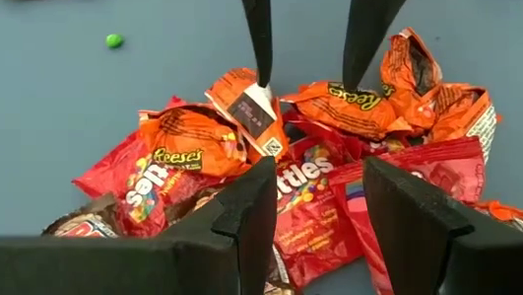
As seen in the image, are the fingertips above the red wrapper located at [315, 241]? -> Yes.
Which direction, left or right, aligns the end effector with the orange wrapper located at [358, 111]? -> That's right.
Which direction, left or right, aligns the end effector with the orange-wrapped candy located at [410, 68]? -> That's right.
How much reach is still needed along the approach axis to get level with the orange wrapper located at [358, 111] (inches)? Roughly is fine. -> It's 3 inches.
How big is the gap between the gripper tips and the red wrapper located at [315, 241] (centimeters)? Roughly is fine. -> That's about 7 centimeters.
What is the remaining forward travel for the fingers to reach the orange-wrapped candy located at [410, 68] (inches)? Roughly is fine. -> 4 inches ahead.
